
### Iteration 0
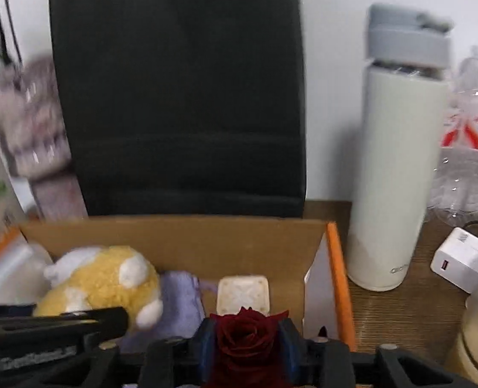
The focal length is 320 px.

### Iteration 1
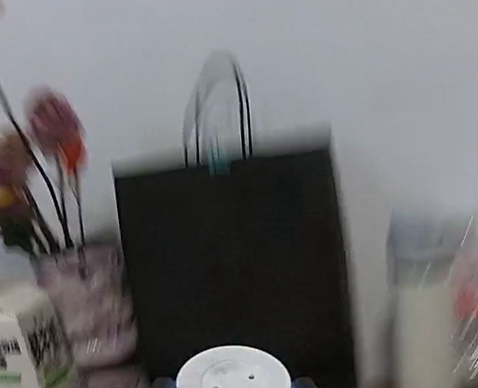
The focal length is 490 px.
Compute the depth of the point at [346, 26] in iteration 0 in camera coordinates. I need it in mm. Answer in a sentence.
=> The point at [346, 26] in iteration 0 appears at a camera distance of 302 millimetres.
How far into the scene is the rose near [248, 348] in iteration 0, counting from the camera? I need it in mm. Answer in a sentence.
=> The picture puts the rose near [248, 348] in iteration 0 at a depth of 113 millimetres.
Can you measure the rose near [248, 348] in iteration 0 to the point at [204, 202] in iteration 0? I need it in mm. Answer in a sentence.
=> The rose near [248, 348] in iteration 0 and the point at [204, 202] in iteration 0 sit about 213 millimetres from each other.
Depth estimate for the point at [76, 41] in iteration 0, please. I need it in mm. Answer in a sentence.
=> The camera sees the point at [76, 41] in iteration 0 at a depth of 262 millimetres.
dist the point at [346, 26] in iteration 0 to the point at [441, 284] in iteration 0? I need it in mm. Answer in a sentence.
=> From the point at [346, 26] in iteration 0 to the point at [441, 284] in iteration 0 it is 287 millimetres.
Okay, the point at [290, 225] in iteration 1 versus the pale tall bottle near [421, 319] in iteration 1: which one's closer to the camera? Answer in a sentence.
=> For the point at [290, 225] in iteration 1 versus the pale tall bottle near [421, 319] in iteration 1, closer to the camera is the pale tall bottle near [421, 319] in iteration 1.
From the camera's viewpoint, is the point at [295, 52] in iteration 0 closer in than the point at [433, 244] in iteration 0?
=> yes
